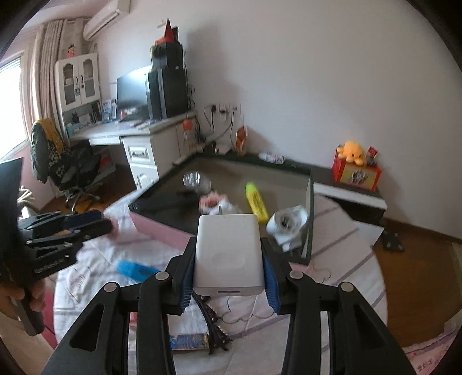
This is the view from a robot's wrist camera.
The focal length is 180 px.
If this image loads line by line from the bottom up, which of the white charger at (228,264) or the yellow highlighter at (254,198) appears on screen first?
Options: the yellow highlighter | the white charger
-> the white charger
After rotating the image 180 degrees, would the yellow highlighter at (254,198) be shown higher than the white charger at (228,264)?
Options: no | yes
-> no
